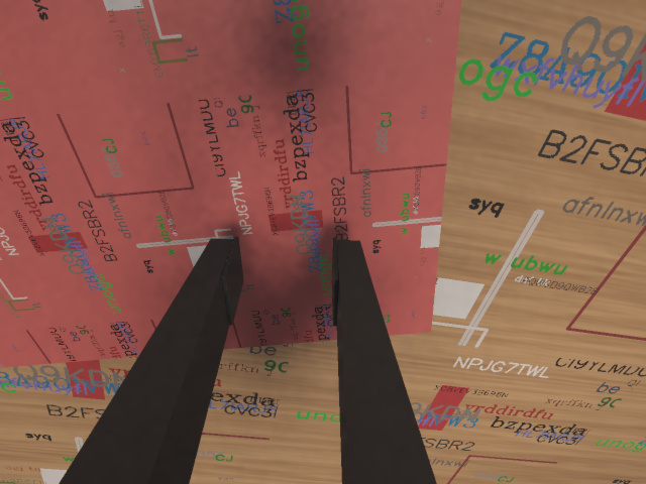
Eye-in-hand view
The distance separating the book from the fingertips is four centimetres.
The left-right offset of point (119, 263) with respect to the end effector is six centimetres left.
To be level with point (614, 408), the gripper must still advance three centimetres.
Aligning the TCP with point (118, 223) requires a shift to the left.
